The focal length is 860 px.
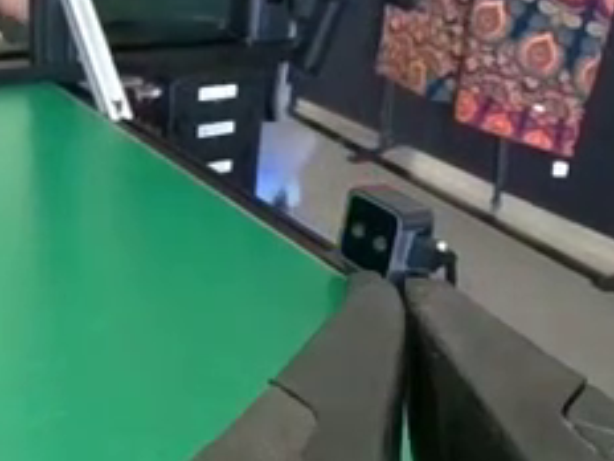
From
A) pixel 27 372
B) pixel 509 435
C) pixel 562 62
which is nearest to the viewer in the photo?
pixel 509 435

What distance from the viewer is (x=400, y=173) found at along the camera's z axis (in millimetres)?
3003

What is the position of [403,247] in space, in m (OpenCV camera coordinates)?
(0.052, 0.009, 0.462)

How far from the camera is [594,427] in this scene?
0.067 metres

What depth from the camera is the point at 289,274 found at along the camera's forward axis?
0.497 m

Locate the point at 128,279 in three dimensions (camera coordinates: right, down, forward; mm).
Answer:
(-97, 26, 471)

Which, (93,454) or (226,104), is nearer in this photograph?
(93,454)

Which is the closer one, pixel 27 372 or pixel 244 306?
pixel 27 372

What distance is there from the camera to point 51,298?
0.446 meters

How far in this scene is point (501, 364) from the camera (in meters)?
0.079

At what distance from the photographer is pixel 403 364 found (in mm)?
84

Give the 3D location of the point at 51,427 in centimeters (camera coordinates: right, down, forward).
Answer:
(-10.4, 8.0, 35.8)

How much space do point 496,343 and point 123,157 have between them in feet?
1.864

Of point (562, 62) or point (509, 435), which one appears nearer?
point (509, 435)

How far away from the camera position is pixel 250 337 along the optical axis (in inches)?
17.03

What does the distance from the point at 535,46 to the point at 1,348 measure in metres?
2.075

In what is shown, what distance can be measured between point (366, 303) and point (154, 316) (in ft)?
1.164

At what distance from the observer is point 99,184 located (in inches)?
22.80

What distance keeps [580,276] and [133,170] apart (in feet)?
6.307

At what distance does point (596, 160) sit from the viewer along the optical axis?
224.4 centimetres

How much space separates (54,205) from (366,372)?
1.619 ft

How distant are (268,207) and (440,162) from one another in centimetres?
233.4

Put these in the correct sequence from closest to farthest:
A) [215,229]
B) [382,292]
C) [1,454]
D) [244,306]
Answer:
1. [382,292]
2. [1,454]
3. [244,306]
4. [215,229]
